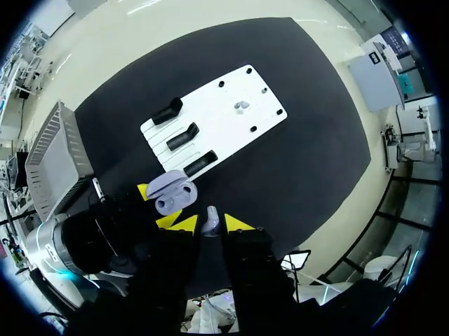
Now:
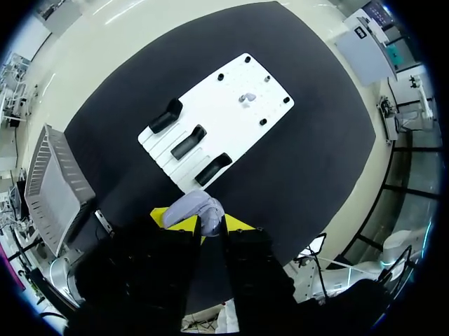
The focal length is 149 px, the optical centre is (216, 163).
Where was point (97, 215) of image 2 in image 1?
[93, 183]
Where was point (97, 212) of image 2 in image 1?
[94, 180]
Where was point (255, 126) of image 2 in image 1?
[245, 131]
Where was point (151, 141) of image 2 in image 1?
[151, 131]
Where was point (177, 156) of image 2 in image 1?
[172, 147]
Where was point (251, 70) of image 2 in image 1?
[251, 80]
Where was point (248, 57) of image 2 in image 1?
[250, 68]
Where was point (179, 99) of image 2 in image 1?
[181, 98]
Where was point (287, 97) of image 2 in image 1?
[281, 109]
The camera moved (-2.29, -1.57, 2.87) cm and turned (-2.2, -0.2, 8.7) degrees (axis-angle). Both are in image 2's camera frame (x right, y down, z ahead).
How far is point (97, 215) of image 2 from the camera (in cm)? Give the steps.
Match in image 1: (93, 183)
Lens distortion: too large to triangulate
Depth ≈ 11.6 cm
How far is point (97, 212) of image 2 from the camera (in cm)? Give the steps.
Match in image 1: (94, 180)
Lens distortion: too large to triangulate
Depth ≈ 11.8 cm
